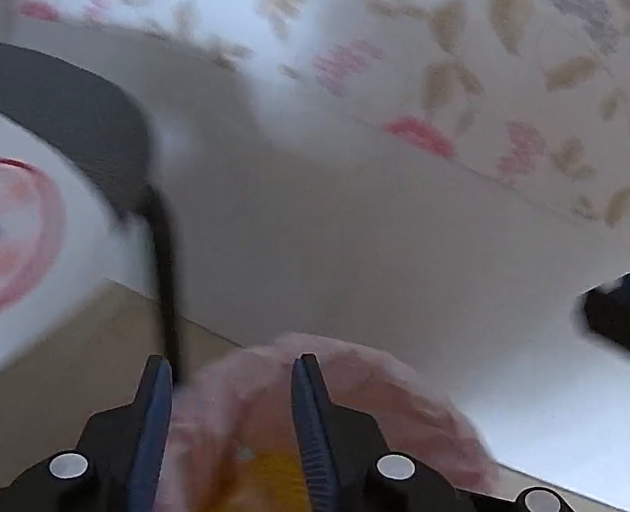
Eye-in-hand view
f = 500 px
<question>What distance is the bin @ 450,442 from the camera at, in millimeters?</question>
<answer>406 mm.</answer>
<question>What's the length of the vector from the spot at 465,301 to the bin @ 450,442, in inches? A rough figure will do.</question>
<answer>8 in.</answer>
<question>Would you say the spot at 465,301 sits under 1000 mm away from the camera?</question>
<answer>Yes.</answer>
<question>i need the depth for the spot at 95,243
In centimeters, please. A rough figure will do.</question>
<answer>21 cm.</answer>
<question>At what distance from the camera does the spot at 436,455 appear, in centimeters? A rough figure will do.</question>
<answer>42 cm.</answer>
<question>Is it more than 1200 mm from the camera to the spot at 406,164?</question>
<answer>No.</answer>
